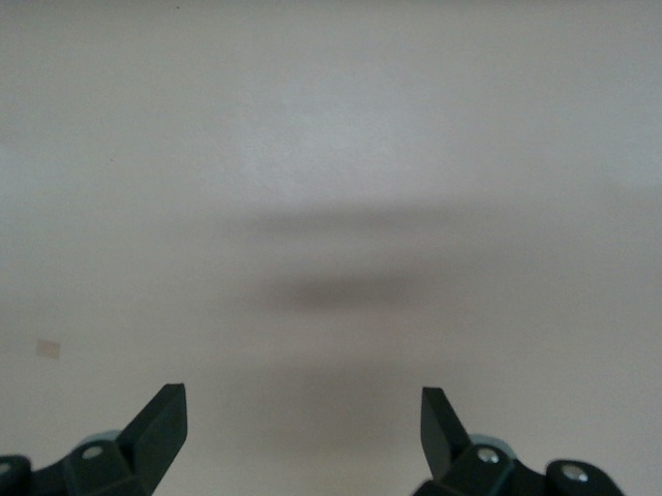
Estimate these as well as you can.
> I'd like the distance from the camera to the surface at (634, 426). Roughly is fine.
54 cm
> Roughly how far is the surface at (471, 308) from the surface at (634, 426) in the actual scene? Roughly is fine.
29 cm
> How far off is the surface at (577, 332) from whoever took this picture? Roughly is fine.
52 cm
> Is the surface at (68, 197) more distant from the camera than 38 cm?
yes
